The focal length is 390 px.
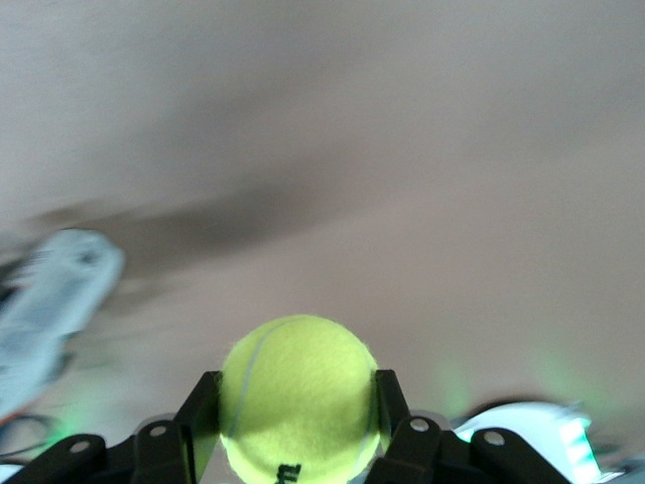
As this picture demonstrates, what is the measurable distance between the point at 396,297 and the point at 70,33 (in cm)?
37.0

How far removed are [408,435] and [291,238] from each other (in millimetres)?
290

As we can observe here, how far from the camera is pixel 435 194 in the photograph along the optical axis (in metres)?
0.343

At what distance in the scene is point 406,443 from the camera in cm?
10.4

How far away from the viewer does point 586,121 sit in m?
0.294

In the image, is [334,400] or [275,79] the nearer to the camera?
[334,400]

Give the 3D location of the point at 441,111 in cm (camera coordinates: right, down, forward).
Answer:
(8.9, -10.0, 29.5)

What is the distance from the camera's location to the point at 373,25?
259 mm

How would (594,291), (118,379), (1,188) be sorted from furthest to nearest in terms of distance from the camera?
(118,379) → (594,291) → (1,188)

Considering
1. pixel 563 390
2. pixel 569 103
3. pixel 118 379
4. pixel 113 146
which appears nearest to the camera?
pixel 569 103

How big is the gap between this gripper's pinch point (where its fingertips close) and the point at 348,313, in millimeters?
296

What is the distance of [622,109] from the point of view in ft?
0.939

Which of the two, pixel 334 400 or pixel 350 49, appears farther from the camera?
pixel 350 49

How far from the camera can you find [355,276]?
416 millimetres

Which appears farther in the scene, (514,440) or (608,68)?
(608,68)

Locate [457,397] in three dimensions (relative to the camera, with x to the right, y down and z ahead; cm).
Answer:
(19.4, 22.7, 57.0)

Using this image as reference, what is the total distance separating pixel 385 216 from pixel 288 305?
0.165 meters

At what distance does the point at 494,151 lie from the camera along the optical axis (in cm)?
31.4

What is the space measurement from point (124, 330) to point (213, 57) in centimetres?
38.0

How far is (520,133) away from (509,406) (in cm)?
42.6

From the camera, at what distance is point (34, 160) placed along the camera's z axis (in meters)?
0.343

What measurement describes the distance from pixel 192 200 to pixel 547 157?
0.309 m

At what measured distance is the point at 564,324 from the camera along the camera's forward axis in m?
0.449

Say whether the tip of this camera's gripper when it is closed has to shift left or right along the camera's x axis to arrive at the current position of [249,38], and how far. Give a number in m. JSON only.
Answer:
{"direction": "left", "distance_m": 0.041}

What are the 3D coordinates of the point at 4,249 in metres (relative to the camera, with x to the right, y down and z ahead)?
(-0.348, 0.007, 0.420)

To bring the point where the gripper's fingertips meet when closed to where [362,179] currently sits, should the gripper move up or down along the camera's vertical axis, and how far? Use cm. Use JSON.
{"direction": "up", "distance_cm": 11.5}

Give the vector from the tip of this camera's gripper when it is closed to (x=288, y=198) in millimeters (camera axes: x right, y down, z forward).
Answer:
(-22, -101, 191)
